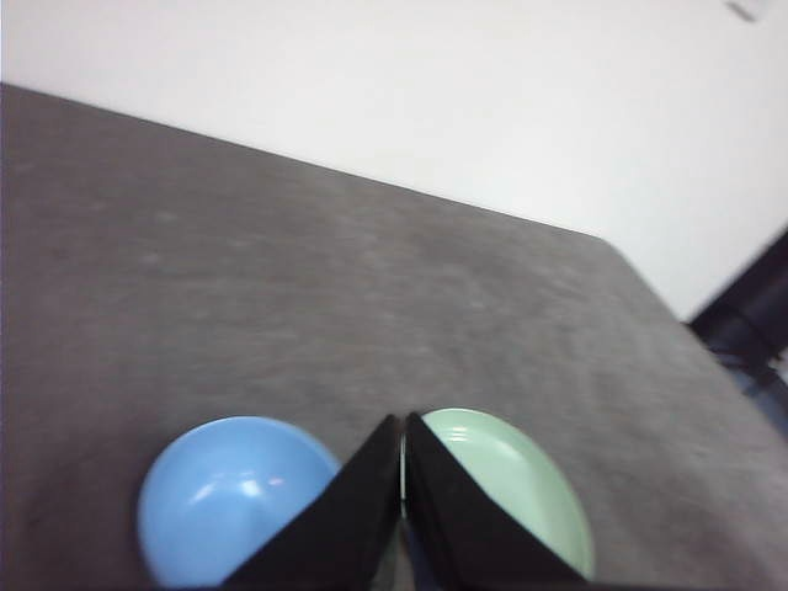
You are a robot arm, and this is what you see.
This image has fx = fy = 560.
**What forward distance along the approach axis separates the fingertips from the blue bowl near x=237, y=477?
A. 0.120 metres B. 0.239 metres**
B. 0.239 metres

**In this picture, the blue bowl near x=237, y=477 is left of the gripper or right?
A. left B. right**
A. left

